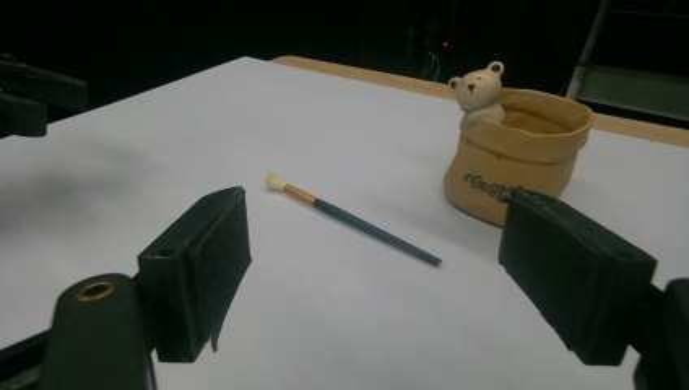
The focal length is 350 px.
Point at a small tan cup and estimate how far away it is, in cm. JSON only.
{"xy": [517, 151], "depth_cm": 21.5}
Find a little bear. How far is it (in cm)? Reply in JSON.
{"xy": [476, 88], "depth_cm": 21.6}
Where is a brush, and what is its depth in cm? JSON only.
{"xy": [277, 182], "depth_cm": 30.3}
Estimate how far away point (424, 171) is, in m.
0.319
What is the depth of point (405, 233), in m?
0.257
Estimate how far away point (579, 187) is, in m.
0.288
